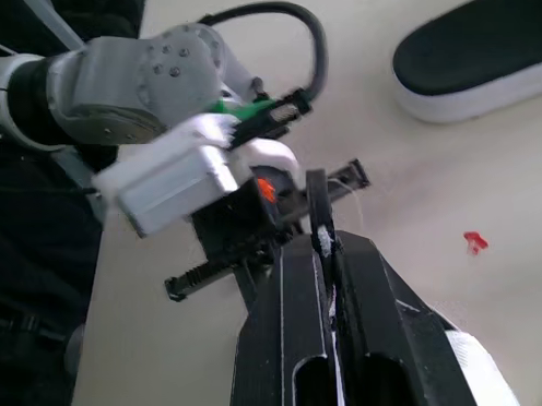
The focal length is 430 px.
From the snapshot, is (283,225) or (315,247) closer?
(315,247)

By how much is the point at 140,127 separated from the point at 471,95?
0.639 ft

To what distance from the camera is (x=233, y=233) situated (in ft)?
0.64

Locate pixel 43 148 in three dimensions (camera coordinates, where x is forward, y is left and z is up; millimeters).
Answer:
(299, 155, 37)

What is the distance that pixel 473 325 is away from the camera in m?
0.20

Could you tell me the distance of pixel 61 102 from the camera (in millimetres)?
261

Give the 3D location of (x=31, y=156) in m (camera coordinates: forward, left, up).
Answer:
(0.319, 0.174, 0.034)

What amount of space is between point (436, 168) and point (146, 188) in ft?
0.58

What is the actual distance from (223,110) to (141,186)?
78mm

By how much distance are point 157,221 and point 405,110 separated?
0.20 metres

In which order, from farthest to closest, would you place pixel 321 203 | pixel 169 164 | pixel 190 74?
pixel 190 74, pixel 169 164, pixel 321 203

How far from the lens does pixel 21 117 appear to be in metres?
0.28

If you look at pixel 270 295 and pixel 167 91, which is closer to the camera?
pixel 270 295

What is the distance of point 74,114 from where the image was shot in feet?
0.84

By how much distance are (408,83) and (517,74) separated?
0.06 m

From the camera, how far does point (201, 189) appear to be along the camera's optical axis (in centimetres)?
14.4

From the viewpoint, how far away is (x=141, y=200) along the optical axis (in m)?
0.14

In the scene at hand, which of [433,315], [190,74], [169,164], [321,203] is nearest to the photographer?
[433,315]

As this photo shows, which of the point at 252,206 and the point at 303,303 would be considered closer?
the point at 303,303

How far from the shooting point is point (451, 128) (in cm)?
26.6

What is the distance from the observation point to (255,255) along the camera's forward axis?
0.20m

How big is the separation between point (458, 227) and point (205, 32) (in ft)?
0.56

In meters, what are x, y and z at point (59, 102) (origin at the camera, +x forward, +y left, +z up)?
(0.262, 0.126, 0.060)
